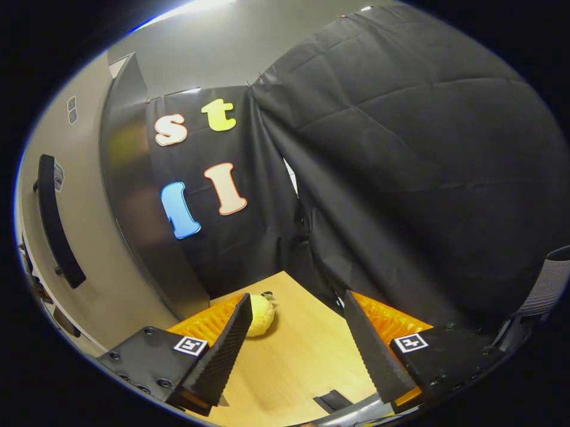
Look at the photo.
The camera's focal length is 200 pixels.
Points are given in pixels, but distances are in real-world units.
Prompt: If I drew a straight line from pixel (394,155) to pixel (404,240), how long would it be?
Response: Approx. 13.1 inches

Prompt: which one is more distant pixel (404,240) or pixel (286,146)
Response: Pixel (286,146)

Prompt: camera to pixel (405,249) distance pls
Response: Approx. 22.1 inches

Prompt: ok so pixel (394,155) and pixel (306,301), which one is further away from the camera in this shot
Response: Pixel (306,301)

